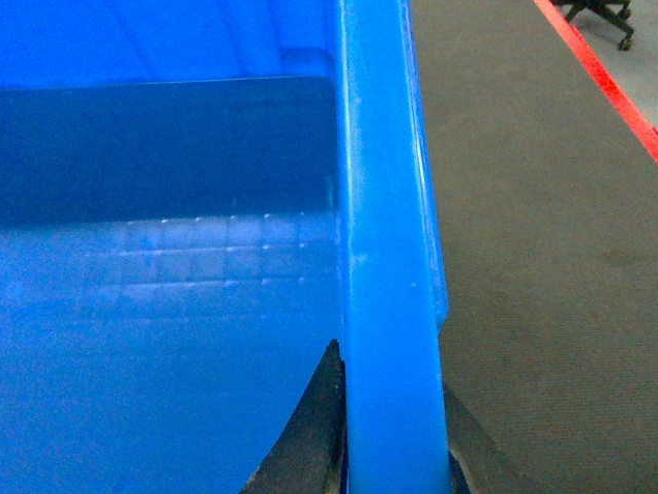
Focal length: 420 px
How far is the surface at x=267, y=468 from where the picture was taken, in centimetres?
6.2 centimetres or so.
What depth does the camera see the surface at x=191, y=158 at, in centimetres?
25.8 centimetres from the camera.
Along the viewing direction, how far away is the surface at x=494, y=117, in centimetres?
Close to 54.9 centimetres.
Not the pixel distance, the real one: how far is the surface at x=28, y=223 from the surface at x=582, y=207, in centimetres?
Around 49.6 centimetres.
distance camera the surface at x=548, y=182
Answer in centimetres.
Its depth is about 46.5 centimetres.
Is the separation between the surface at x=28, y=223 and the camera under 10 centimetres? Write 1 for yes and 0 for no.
0
